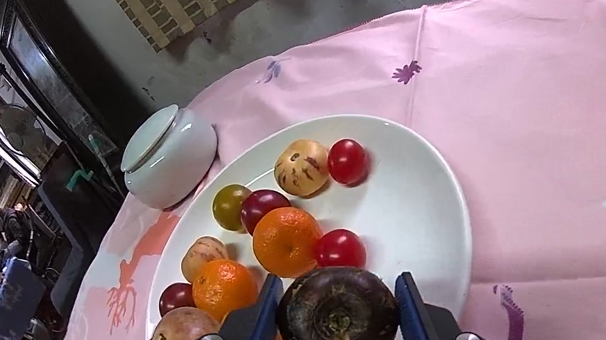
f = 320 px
**If the wrist camera rolled 180 degrees about its lens axis, on which side of the red fruit seen at 346,156 would the pale ceramic jar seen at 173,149 appear, right or left?**
Right.

**With only the camera's flash as light, would the red fruit seen at 346,156 receive less flash light than the pale ceramic jar?**
No.

**If a depth cutoff kept only the closer of the pale ceramic jar and the red fruit seen at 346,156, would the pale ceramic jar be cut out?**
Yes.

**If this photo were printed and then turned round through a full circle, which side would the pale ceramic jar be on, left or right?**
Left.

